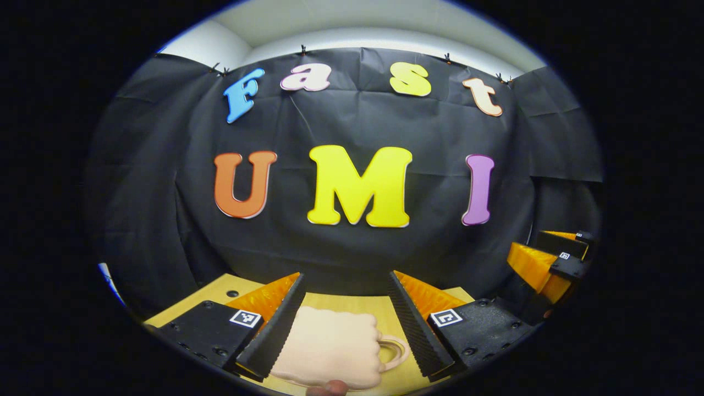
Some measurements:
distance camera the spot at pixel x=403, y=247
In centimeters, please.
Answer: That's 53.4cm.
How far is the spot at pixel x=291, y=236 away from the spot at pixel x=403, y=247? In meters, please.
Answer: Estimated: 0.370m.
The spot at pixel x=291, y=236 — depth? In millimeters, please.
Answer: Around 534mm.
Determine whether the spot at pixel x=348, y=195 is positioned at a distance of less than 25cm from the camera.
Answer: nope
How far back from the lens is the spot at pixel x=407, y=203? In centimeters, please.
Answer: Roughly 52.9cm.
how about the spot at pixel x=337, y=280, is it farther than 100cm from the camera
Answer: nope
